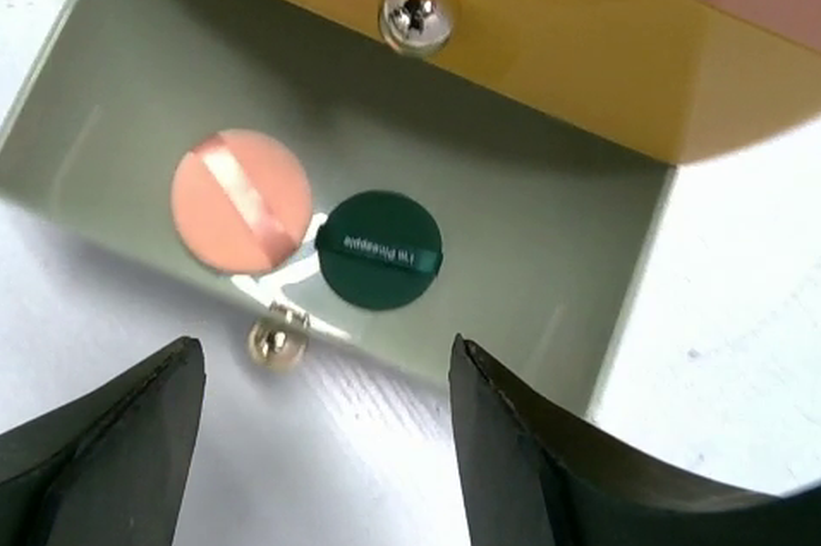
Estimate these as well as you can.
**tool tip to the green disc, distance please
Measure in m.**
Around 0.138 metres, I'd say.

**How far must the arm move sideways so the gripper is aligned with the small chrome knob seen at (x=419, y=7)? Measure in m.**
Best guess: 0.023 metres to the right.

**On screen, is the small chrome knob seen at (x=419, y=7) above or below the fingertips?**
In the image, the small chrome knob seen at (x=419, y=7) is above the fingertips.

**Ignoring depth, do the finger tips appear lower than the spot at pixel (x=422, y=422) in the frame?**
No.

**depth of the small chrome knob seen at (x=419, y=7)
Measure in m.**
Somewhere near 0.181 metres.

